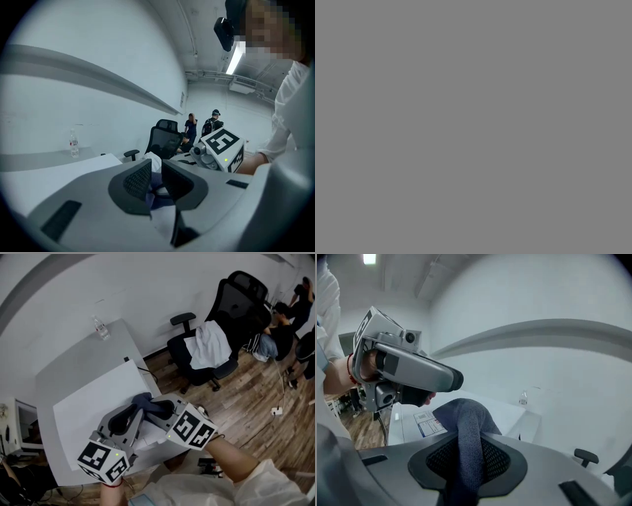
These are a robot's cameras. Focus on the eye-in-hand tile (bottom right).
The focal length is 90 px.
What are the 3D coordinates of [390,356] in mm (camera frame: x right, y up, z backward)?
(-75, 24, -59)

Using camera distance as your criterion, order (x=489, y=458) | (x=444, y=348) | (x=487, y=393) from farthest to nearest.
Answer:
(x=444, y=348)
(x=487, y=393)
(x=489, y=458)

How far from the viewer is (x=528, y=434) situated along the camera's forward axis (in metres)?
0.426

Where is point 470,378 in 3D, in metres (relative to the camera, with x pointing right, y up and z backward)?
(-0.053, 0.013, -1.245)

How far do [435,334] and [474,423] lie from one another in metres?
2.145

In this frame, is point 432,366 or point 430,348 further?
point 430,348

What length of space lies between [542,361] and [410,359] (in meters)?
0.829

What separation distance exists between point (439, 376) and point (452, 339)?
135.3cm

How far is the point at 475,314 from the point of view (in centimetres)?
87.8

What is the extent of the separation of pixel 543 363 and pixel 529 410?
423 millimetres

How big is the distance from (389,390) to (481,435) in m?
0.143

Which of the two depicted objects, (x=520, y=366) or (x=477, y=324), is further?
(x=477, y=324)

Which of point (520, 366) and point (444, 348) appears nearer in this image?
point (520, 366)

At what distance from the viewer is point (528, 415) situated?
25.24 inches

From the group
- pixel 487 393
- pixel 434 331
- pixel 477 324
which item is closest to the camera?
pixel 477 324

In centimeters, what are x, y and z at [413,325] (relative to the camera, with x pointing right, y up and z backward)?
(-153.7, 144.6, -177.5)

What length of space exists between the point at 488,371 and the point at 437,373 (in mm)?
966

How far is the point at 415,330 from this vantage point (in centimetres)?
186.2

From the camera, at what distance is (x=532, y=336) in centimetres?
64.1

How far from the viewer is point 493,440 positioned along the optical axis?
73mm

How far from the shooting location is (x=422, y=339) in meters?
1.969

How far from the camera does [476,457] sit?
65mm

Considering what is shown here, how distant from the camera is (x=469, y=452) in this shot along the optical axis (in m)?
0.068
